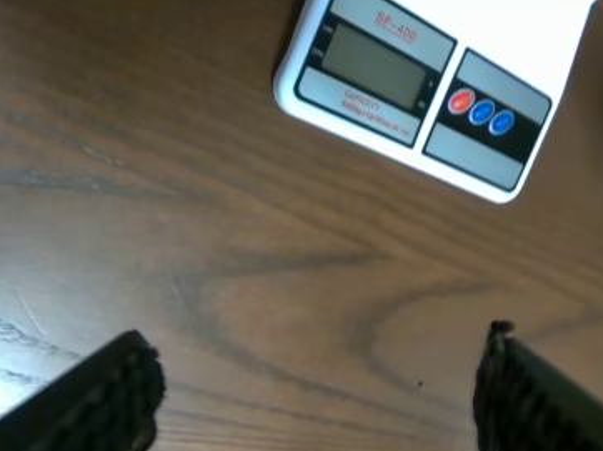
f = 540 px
Let me know whether the display at [360, 60] exceeds 1.9 inches in width. Answer yes or no. no
What's the camera's distance to the display at [360, 60]? A rough figure will do. Don't use digits. nine inches
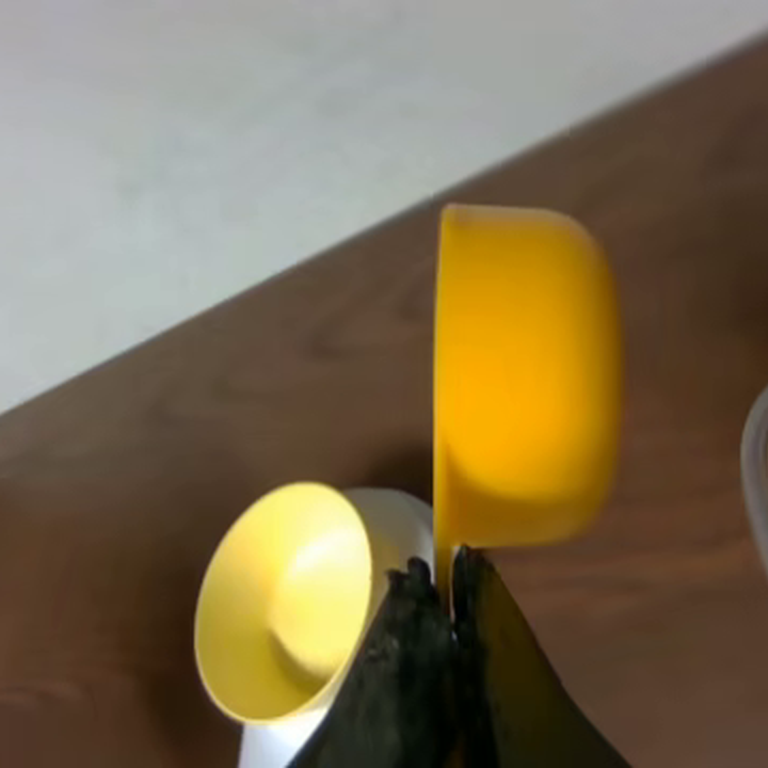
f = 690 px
Let me know whether the bright yellow scoop at [530, 338] exceeds 1.8 inches in width. Answer yes or no. no
What's the camera's distance to the bright yellow scoop at [530, 338]? A rough figure will do. Don't use digits. four inches
